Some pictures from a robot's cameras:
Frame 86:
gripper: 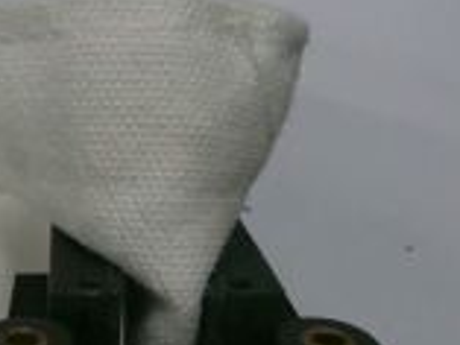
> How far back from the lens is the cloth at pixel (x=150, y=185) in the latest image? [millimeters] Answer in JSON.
{"result_mm": 82}
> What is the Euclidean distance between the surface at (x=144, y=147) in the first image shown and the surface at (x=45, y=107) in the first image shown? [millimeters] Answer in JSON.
{"result_mm": 15}
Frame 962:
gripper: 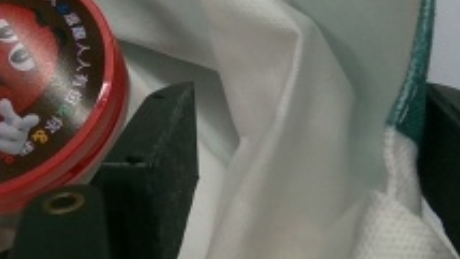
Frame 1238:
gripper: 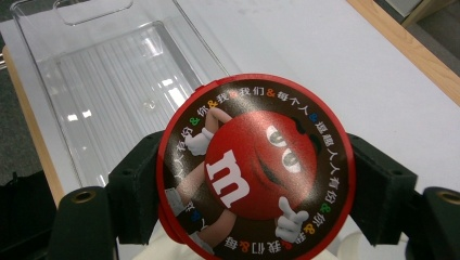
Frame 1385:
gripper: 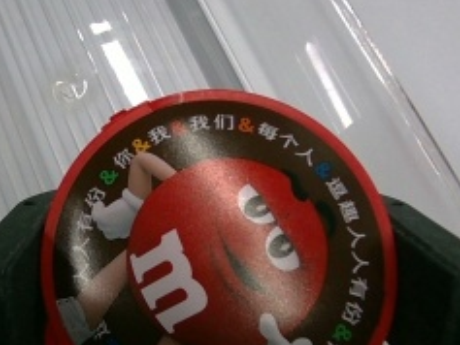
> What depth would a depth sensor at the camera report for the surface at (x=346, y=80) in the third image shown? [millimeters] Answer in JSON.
{"result_mm": 337}
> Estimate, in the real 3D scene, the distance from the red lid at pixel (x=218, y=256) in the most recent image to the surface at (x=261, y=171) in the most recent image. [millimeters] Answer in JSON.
{"result_mm": 16}
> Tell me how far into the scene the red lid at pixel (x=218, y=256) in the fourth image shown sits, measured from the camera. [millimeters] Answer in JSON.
{"result_mm": 66}
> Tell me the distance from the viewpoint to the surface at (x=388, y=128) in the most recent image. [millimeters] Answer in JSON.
{"result_mm": 207}
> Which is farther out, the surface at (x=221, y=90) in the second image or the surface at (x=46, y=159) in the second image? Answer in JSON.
{"result": "surface at (x=221, y=90) in the second image"}
